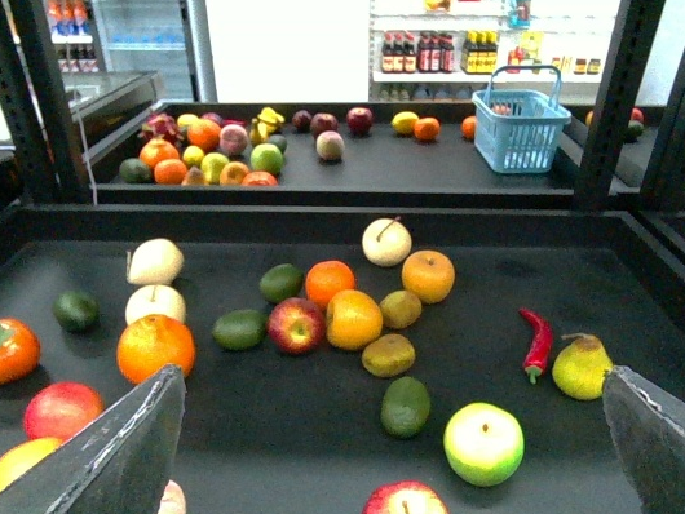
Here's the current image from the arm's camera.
[INFO] point (247, 193) depth (m): 1.065
[INFO] point (316, 269) depth (m): 0.810
[INFO] point (163, 159) depth (m): 1.280
